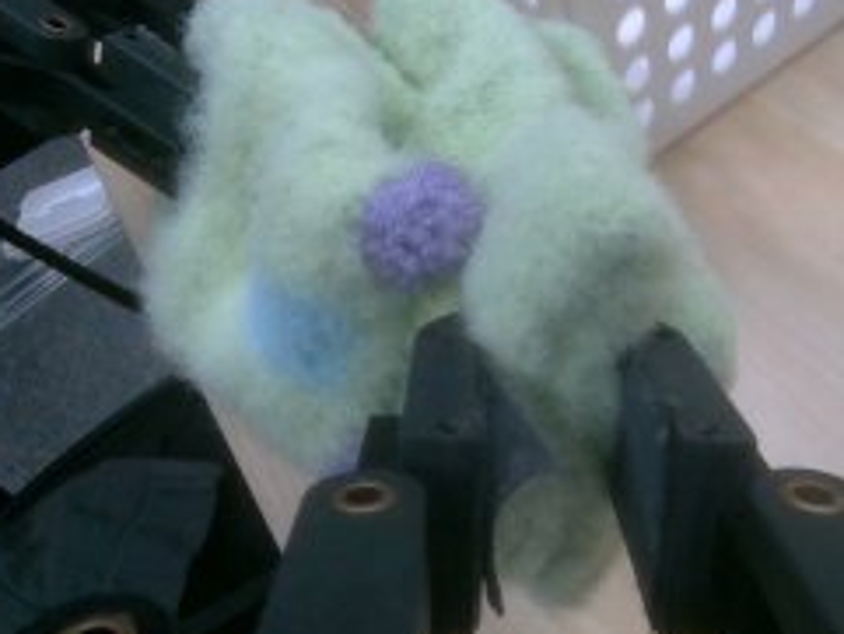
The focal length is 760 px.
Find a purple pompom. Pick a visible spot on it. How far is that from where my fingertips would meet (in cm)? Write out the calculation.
Where the fingertips would meet: at (531, 366), depth ≈ 11.2 cm
Purple pompom: at (422, 225), depth ≈ 9.4 cm
Ahead = object depth - fingertip depth = 9.4 - 11.2 = -1.8 cm
Right of the fingertips ≈ -1.5 cm
Down from the fingertips ≈ -1.8 cm
Distance = √(ahead² + right² + down²) = √((-1.8)² + (-1.5)² + (-1.8)²) = 3.0 cm
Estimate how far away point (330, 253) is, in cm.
9.6
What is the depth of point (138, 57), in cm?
12.9
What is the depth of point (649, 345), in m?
0.092
